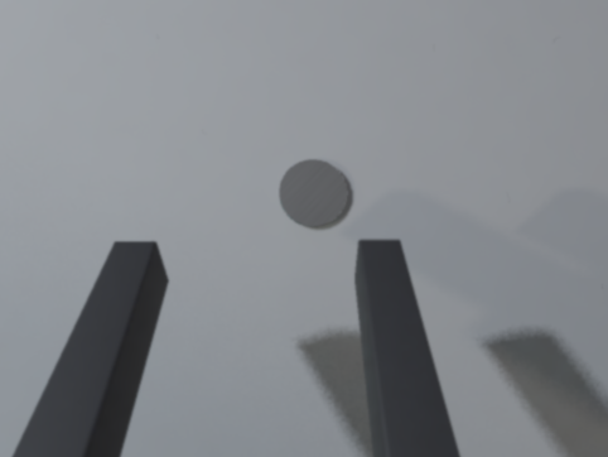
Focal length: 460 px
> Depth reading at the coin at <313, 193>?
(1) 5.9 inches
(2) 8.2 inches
(1)
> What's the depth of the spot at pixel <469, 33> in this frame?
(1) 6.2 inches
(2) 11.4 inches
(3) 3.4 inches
(1)
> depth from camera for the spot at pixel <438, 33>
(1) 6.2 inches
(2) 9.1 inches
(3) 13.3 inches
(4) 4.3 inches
(1)
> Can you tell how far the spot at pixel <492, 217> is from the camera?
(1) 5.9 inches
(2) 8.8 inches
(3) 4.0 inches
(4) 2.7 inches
(1)
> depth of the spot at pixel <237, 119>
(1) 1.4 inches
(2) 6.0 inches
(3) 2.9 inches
(2)
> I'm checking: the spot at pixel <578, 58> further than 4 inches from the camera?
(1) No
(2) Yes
(2)
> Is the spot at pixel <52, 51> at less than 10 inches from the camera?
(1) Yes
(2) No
(1)
